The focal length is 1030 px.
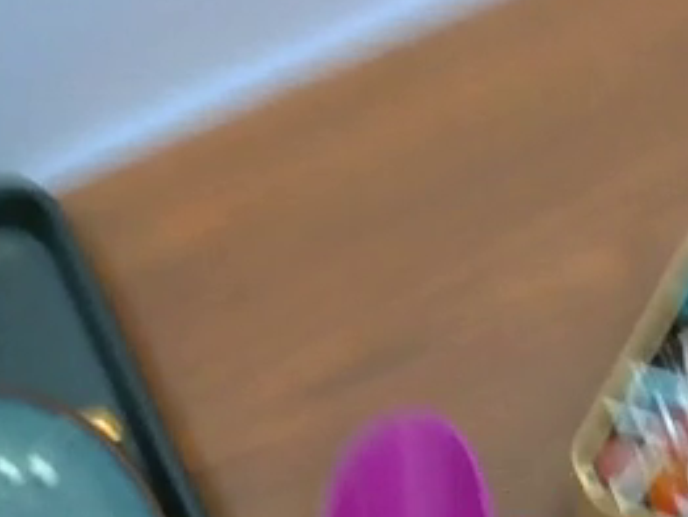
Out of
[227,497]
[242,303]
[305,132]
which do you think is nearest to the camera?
[227,497]

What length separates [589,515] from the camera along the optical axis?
1.107 ft

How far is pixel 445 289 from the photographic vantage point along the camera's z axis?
426 millimetres

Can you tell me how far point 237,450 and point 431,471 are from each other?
9.9 centimetres

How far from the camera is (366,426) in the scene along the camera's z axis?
0.399 meters

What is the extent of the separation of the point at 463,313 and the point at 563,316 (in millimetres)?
39

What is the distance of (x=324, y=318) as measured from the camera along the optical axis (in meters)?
0.428

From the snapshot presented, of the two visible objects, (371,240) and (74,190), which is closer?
(371,240)

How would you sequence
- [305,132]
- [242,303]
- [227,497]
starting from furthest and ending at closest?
[305,132], [242,303], [227,497]

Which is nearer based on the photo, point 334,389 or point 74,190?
point 334,389

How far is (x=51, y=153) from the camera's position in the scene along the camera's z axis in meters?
0.485

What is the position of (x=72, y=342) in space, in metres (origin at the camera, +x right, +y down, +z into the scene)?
(-0.119, 0.037, 0.439)

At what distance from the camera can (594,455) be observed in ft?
1.152

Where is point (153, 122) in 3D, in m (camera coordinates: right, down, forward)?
(-0.091, -0.064, 0.492)

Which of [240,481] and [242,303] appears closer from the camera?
[240,481]

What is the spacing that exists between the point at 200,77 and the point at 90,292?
12.0cm

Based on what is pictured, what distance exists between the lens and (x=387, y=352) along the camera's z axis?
16.34 inches

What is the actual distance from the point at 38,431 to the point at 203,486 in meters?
0.070

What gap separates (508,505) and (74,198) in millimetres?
251

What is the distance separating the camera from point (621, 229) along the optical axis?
42.8cm

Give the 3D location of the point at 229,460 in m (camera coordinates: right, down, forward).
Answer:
(-0.046, 0.081, 0.401)

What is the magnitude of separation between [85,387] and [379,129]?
0.175 m

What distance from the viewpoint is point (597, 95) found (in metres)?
0.465
